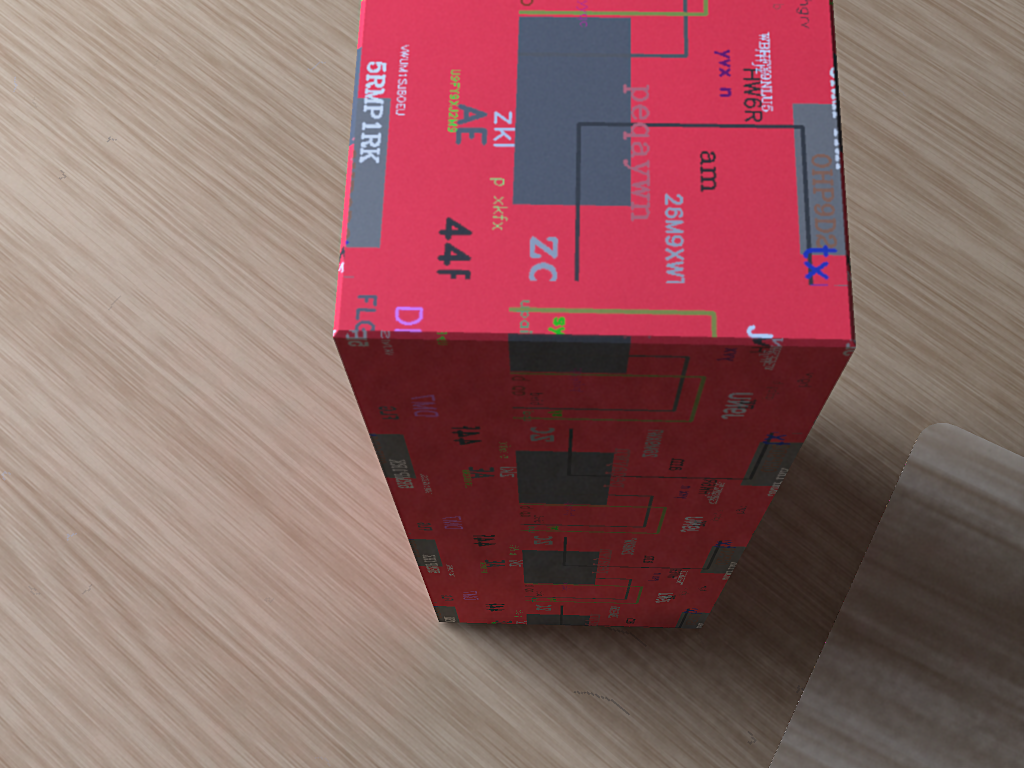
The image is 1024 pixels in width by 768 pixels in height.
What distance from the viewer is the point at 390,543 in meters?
0.375

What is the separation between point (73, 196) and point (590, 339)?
11.05 inches

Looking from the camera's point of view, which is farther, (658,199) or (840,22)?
(840,22)

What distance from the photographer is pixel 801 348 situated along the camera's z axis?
182 millimetres

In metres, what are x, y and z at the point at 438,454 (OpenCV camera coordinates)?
(-0.012, 0.012, 0.230)

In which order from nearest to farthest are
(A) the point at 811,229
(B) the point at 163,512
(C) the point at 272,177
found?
(A) the point at 811,229 → (B) the point at 163,512 → (C) the point at 272,177

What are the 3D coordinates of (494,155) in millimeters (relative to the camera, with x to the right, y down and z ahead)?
(-2, -32, 192)

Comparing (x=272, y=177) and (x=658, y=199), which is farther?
(x=272, y=177)

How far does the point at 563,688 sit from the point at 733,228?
20.1cm

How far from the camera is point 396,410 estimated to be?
21.0 centimetres

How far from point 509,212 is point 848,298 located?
4.8 cm

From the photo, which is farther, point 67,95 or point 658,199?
point 67,95

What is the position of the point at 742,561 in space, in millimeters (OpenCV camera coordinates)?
(63, 49, 370)

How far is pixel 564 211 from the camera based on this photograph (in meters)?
0.189

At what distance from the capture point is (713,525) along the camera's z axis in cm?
26.7

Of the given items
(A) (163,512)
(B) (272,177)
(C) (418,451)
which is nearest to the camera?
(C) (418,451)

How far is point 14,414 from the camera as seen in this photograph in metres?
0.391

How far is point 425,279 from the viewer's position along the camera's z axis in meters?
0.186

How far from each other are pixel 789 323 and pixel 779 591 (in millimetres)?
199

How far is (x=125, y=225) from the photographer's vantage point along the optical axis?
0.413m

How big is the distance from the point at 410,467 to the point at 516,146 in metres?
0.068

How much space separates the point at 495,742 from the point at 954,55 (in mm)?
255

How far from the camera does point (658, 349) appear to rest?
18.4cm
